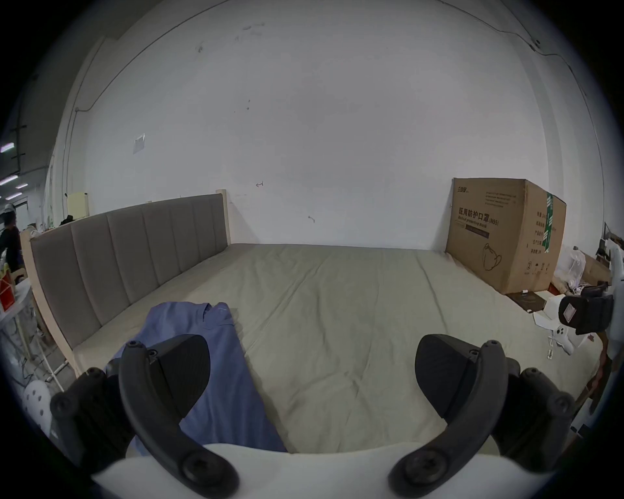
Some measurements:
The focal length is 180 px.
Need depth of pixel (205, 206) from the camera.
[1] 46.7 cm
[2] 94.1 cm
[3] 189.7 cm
2
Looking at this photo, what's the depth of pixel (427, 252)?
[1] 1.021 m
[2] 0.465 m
1
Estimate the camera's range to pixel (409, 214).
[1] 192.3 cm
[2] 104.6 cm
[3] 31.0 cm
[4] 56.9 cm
2
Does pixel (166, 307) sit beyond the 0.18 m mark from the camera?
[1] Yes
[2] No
1
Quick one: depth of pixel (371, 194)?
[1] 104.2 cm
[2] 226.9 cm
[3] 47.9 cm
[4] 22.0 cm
1
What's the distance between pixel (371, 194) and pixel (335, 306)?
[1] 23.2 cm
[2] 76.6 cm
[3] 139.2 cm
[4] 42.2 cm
2
